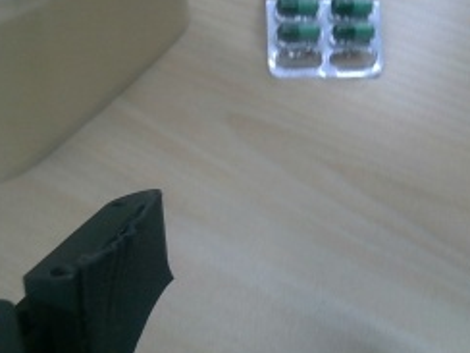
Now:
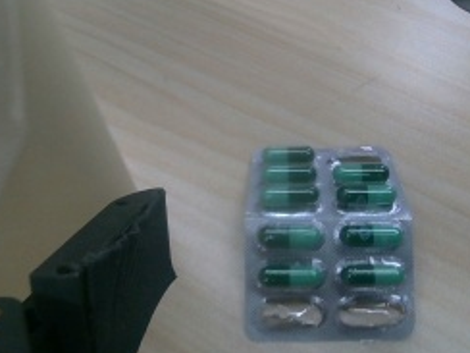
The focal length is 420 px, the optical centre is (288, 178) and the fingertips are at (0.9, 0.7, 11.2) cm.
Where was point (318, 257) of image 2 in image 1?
[316, 22]
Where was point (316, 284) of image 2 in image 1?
[315, 36]
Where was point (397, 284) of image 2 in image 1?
[370, 39]
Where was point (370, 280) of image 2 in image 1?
[352, 34]
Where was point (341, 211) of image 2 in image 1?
out of view
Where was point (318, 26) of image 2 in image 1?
out of view
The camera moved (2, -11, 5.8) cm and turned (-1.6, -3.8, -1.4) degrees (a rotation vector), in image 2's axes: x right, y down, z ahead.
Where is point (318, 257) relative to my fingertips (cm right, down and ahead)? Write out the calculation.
Same point in image 1: (316, 22)
Lens distortion: small
Corrected for the turn = (316, 22) rotated by (1.6, 3.8, 1.4) degrees = (349, 8)
Disparity in y = 8 − 257 = -249 px
Pixels from centre = 8 − 178 = -170 px
Depth = (focal length × move down − pixels from centre × move ahead) ÷ disparity = (420 × (-11) − (-170) × 5.8) ÷ (-249) = (-4620 − (-986)) ÷ (-249) = -3634 ÷ (-249) = 14.6 cm
Right of the camera = (x − centre x) × depth ÷ focal length = (318 − 288) × 14.6 ÷ 420 = 1.0 cm
Down from the camera = (y − centre y) × depth ÷ focal length = (257 − 178) × 14.6 ÷ 420 = 2.7 cm
Offset = (right, down, depth) − fingertips = (1.0, 2.7, 14.6) − (0.9, 0.7, 11.2) = (0.1, 2.0, 3.4) cm
Between the fingers? no
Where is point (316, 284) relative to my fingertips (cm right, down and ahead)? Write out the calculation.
Same point in image 1: (315, 36)
Lens distortion: small
Corrected for the turn = (315, 36) rotated by (1.6, 3.8, 1.4) degrees = (347, 23)
Disparity in y = 23 − 284 = -261 px
Pixels from centre = 23 − 178 = -155 px
Depth = (focal length × move down − pixels from centre × move ahead) ÷ disparity = (420 × (-11) − (-155) × 5.8) ÷ (-261) = (-4620 − (-899)) ÷ (-261) = -3721 ÷ (-261) = 14.3 cm
Right of the camera = (x − centre x) × depth ÷ focal length = (316 − 288) × 14.3 ÷ 420 = 1.0 cm
Down from the camera = (y − centre y) × depth ÷ focal length = (284 − 178) × 14.3 ÷ 420 = 3.6 cm
Offset = (right, down, depth) − fingertips = (1.0, 3.6, 14.3) − (0.9, 0.7, 11.2) = (0.1, 2.9, 3.1) cm
Between the fingers? no
